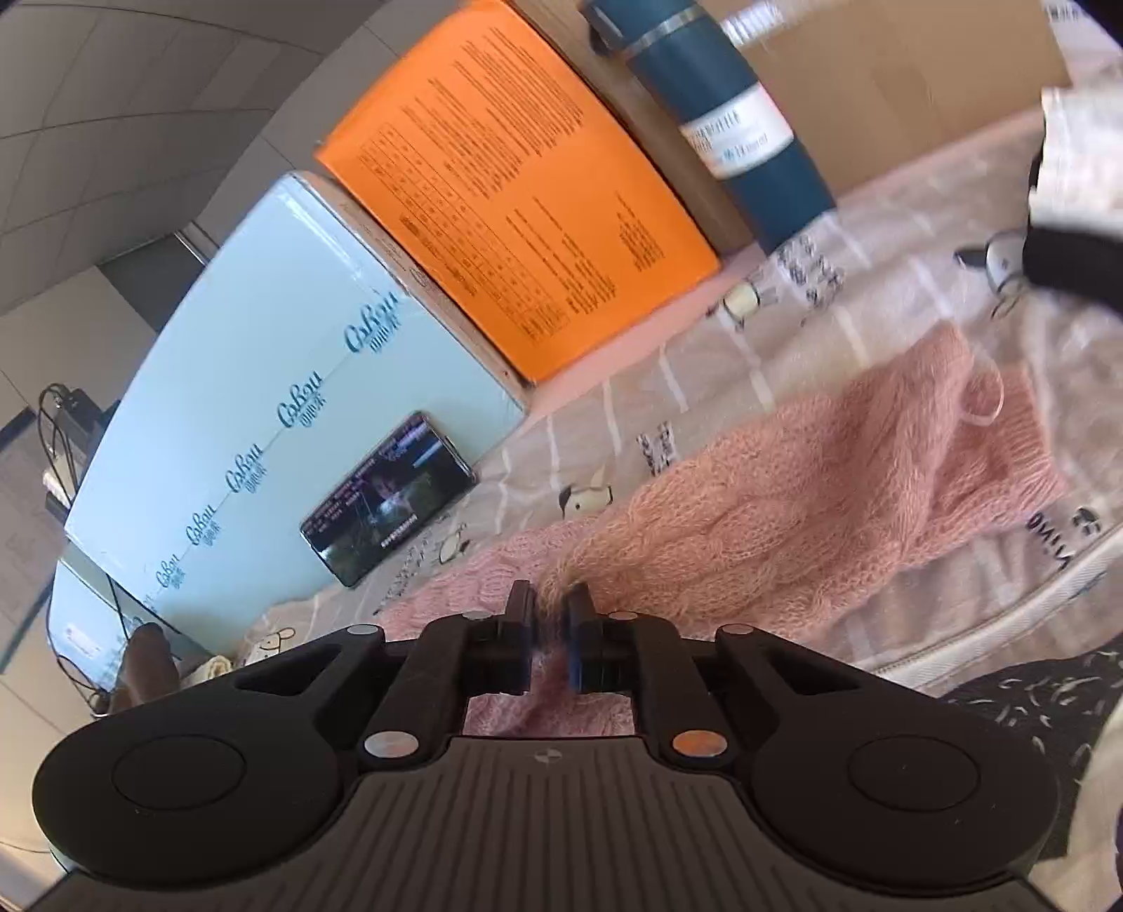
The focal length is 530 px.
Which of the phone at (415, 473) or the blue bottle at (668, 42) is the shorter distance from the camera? blue bottle
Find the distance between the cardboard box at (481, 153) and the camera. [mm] 334
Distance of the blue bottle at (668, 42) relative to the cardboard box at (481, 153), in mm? 165
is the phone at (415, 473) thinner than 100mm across Yep.
